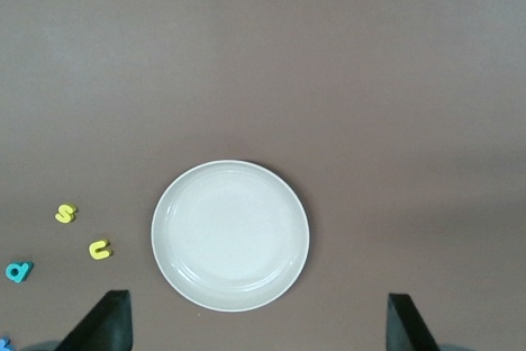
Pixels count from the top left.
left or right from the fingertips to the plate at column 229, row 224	Left.
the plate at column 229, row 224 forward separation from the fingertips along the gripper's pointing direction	0.389 m.
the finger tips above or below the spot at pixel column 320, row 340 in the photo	Above.
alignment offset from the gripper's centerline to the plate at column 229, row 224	0.065 m to the left and 0.088 m down.
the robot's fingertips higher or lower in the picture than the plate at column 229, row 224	Lower.
